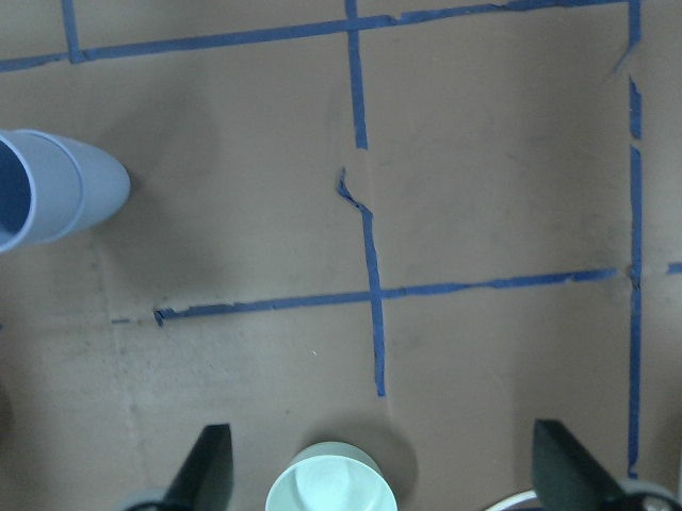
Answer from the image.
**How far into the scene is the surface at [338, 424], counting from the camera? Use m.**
0.478 meters

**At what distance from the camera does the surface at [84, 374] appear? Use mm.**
474 millimeters

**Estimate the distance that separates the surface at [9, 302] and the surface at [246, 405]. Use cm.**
24.4 centimeters

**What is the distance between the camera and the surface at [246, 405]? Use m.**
0.476 meters

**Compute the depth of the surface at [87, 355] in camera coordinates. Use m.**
0.470 meters

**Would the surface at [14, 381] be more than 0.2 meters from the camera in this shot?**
yes

